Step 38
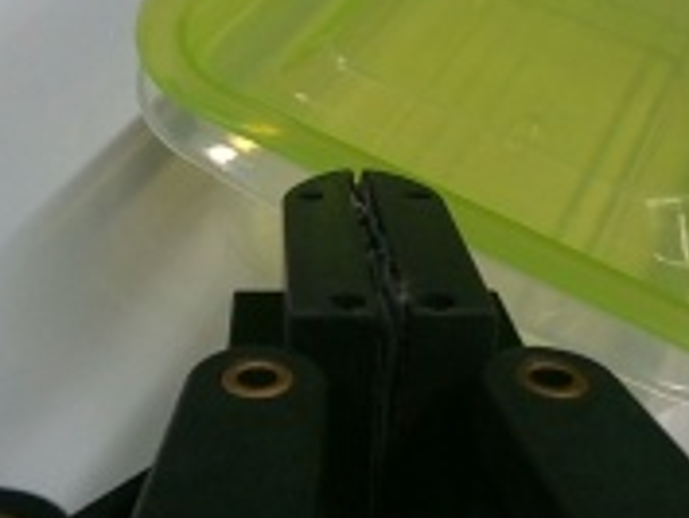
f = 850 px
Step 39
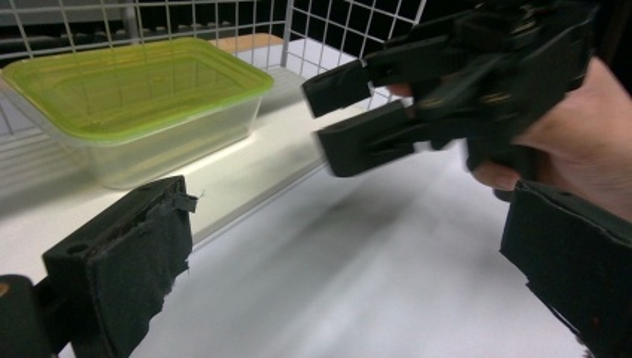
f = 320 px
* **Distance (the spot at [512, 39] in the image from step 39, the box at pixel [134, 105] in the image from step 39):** 27.8cm.
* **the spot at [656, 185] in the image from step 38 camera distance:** 18.7cm.
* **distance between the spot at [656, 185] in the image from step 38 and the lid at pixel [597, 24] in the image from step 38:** 5.2cm.
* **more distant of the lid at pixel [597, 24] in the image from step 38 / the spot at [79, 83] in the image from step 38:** The lid at pixel [597, 24] in the image from step 38.
